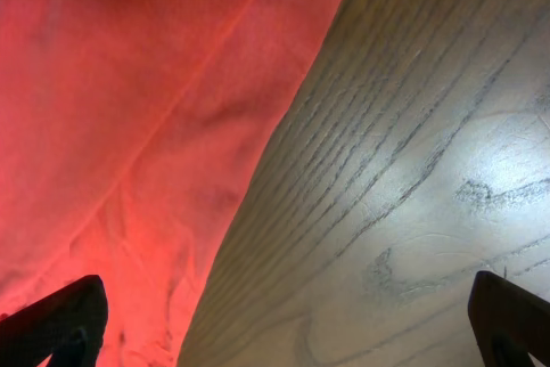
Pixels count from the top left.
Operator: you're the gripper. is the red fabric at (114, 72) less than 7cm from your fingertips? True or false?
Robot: False.
